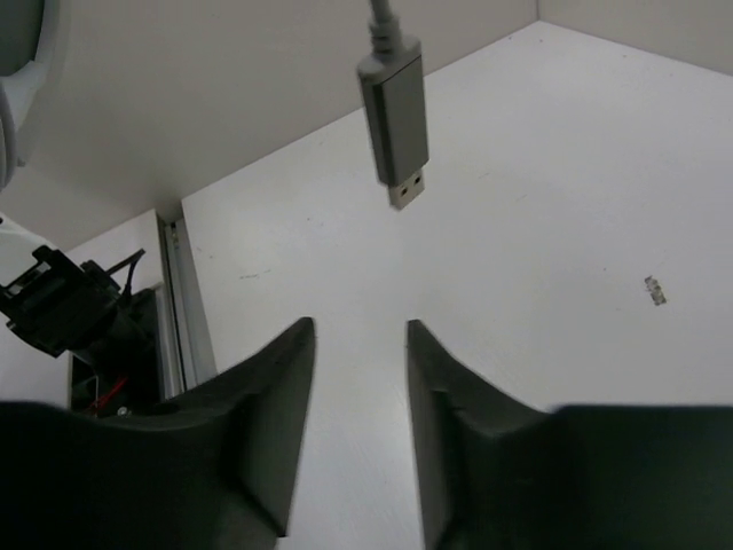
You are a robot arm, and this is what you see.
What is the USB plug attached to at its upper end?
The USB plug is attached to a grey cable at its upper end.
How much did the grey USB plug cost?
The photo can't show what the USB plug cost.
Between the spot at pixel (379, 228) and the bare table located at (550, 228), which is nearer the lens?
bare table located at (550, 228)
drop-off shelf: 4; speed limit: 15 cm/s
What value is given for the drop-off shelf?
The drop-off shelf value is 4.
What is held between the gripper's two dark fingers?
Nothing is held between the gripper's fingers.
